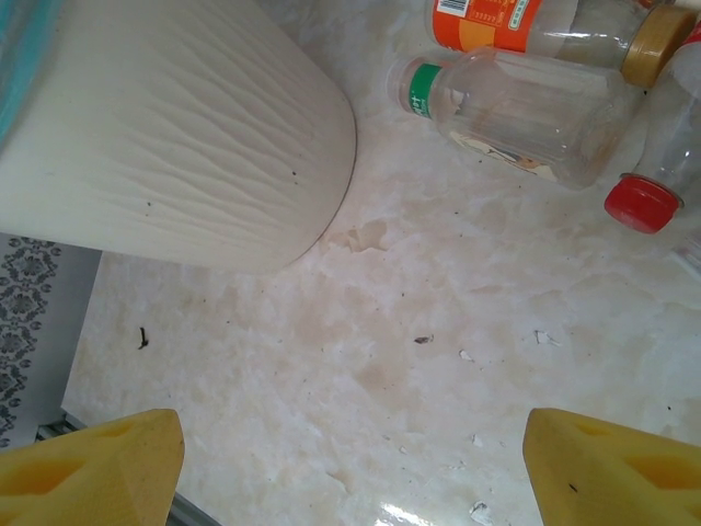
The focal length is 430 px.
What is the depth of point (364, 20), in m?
0.425
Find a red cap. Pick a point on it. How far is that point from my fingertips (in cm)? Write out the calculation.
Where the fingertips would meet: pixel (353, 430), depth ≈ 9.3 cm
Red cap: pixel (641, 203), depth ≈ 21.0 cm
Ahead = object depth - fingertip depth = 21.0 - 9.3 = 11.7 cm
Right of the fingertips ≈ 14.3 cm
Down from the fingertips ≈ -6.7 cm
Distance = sqrt(ahead^2 + right^2 + down^2) = sqrt(11.7^2 + 14.3^2 + (-6.7)^2) = 19.7 cm
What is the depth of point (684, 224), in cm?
23.3
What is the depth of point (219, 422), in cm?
42.5
